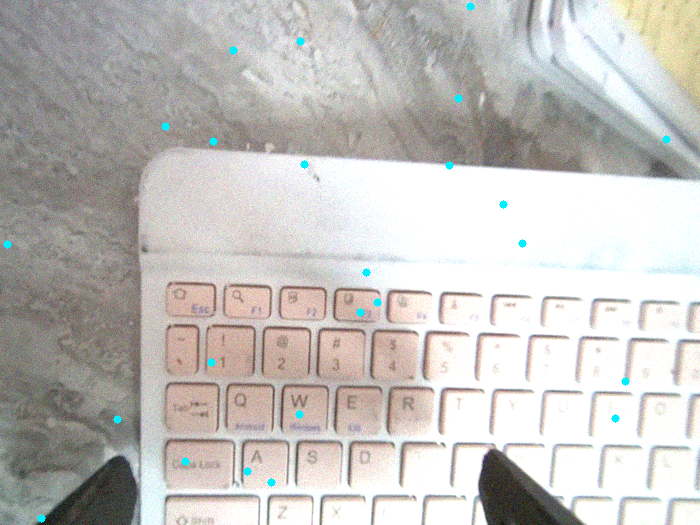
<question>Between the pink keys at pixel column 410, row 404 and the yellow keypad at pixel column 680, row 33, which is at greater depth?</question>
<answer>The yellow keypad</answer>
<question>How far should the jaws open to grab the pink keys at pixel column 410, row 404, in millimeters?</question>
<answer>14 millimeters</answer>
